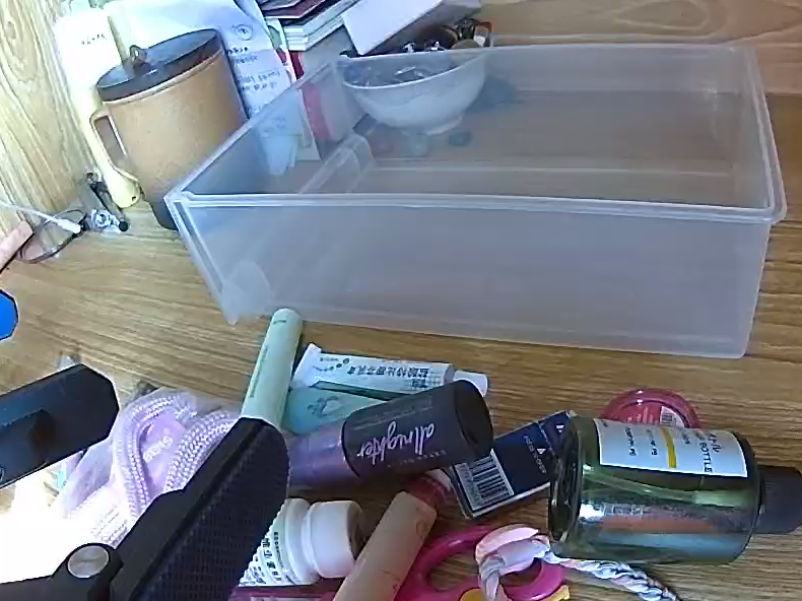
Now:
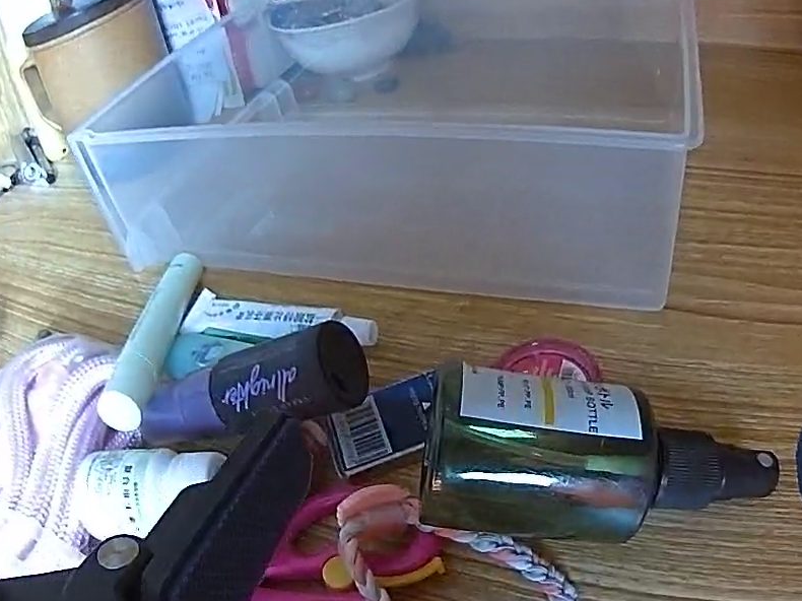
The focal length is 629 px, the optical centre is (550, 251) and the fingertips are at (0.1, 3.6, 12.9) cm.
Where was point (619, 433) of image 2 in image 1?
[728, 472]
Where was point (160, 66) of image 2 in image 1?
[244, 130]
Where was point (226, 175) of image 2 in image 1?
[320, 236]
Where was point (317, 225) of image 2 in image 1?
[413, 284]
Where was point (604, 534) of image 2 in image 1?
[711, 558]
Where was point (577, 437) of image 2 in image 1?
[694, 477]
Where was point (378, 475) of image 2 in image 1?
[503, 515]
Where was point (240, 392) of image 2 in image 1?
[375, 447]
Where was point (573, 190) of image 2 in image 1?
[669, 256]
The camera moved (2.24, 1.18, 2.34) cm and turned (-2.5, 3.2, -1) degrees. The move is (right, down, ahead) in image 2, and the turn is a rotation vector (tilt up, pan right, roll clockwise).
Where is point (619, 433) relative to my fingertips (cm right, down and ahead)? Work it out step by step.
In image 1: (728, 472)
Lens distortion: too large to triangulate
Estimated depth ≈ 13.9 cm
Right of the camera ≈ 1.6 cm
Down from the camera ≈ 4.2 cm
Offset = (right, down, depth) - fingertips = (1.6, 4.2, 13.9) - (0.1, 3.6, 12.9) = (1.5, 0.6, 1.0) cm
Between the fingers? maybe
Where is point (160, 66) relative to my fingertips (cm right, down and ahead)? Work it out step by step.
In image 1: (244, 130)
Lens distortion: too large to triangulate
Estimated depth ≈ 25.9 cm
Right of the camera ≈ -19.4 cm
Down from the camera ≈ -9.2 cm
Offset = (right, down, depth) - fingertips = (-19.4, -9.2, 25.9) - (0.1, 3.6, 12.9) = (-19.5, -12.8, 13.0) cm
Between the fingers? no
